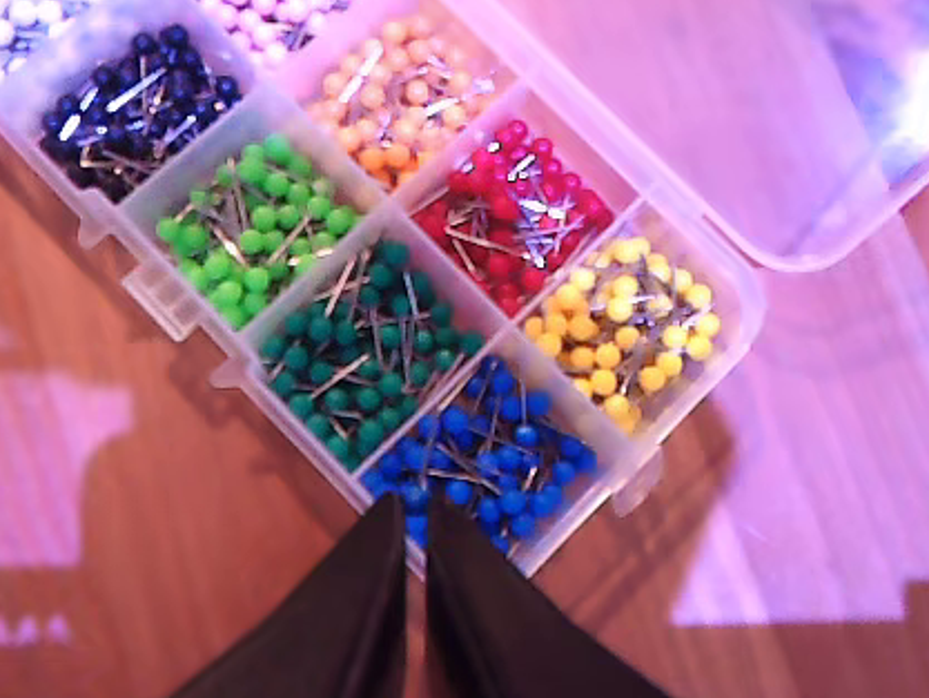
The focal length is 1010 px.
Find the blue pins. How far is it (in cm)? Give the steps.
Pixel: (484, 453)
Endpoints: (431, 415), (538, 531)
Apparent span = √((538 - 431)² + (531 - 415)²) = 158 px
Physical span ≈ 2.3 cm
Depth = focal length × physical span / apparent span = 1010 × 2.3 / 158 = 14.7 cm
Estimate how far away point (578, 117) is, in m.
0.158
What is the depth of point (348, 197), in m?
0.153
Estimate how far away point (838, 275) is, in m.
0.165
